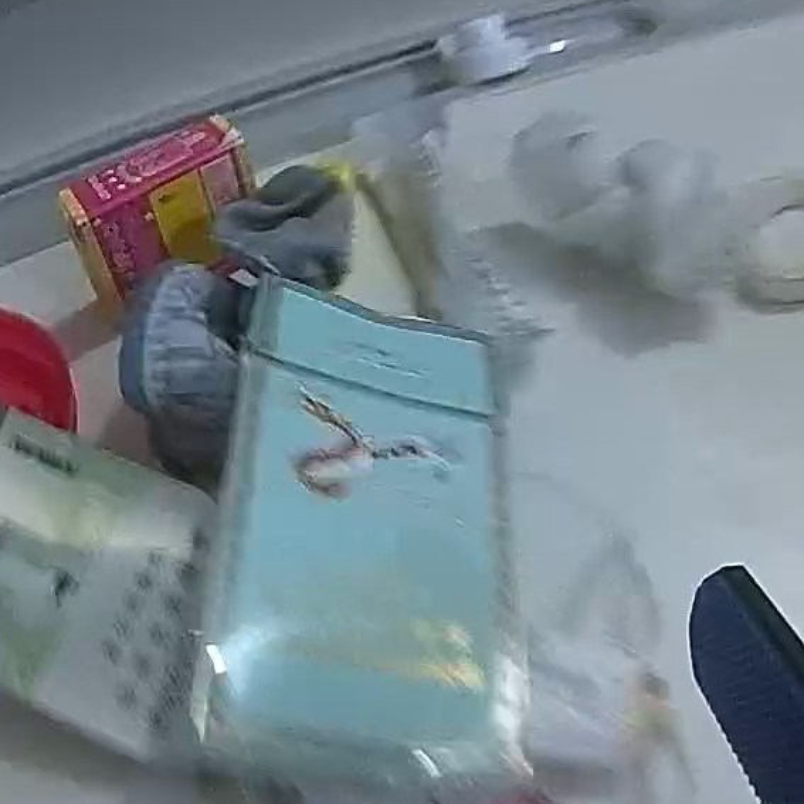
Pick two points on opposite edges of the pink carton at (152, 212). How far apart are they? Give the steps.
Real size: about 5.1 cm
Opposite edges: (75, 248), (247, 170)
Size in pixels = sqrt((247 - 75)^2 + (248 - 170)^2) = 189 px
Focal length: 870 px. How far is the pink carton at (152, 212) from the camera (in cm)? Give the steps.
Depth = focal length * real size / size in pixels = 870 * 5.1 / 189 = 23.5 cm
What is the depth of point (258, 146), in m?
0.31
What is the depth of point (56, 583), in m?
0.17
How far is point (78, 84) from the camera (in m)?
0.35
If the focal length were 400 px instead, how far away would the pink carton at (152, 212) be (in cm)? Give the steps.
Depth = focal length * real size / size in pixels = 400 * 5.1 / 189 = 10.8 cm
